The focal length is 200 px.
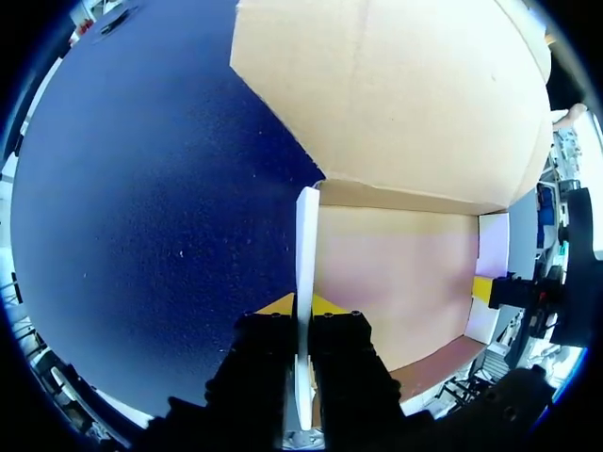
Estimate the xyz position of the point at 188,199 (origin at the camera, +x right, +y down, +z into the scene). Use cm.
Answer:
(-6.4, -1.2, 9.9)

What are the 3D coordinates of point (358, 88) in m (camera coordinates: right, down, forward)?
(0.041, -0.099, 0.121)

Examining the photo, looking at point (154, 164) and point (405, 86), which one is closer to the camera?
point (154, 164)

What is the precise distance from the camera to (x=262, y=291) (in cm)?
10.5

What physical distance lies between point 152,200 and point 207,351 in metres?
0.100

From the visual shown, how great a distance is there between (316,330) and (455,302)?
0.154 m

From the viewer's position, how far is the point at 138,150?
9.1 centimetres

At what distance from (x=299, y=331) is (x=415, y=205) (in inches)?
4.20

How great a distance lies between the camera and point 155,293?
91mm

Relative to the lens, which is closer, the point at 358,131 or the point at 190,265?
the point at 190,265

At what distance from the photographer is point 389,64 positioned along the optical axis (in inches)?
5.23

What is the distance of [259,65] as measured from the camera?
0.349 feet

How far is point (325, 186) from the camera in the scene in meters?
0.109

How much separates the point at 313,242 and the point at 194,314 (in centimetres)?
8.3

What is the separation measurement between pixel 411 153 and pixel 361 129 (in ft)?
0.144

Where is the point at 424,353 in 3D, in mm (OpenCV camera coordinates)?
(109, 120, 124)

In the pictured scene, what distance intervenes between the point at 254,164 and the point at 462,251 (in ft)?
0.599

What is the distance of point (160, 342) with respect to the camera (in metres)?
0.088

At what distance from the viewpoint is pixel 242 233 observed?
4.10 inches

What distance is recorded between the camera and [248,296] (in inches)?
4.05

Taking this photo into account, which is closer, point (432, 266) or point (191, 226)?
point (191, 226)
